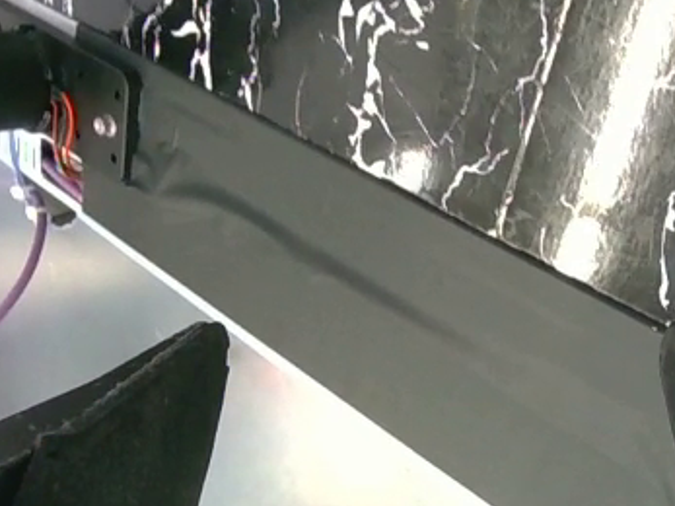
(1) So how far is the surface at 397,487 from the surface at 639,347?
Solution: 6 inches
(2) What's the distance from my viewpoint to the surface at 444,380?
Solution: 14 inches
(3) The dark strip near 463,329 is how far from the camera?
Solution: 13 inches
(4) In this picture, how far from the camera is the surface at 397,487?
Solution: 15 inches
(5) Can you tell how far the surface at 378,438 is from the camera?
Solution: 15 inches
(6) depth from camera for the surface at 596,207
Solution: 11 inches
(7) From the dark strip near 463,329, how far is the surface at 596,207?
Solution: 3 inches
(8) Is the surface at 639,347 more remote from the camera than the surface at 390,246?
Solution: No
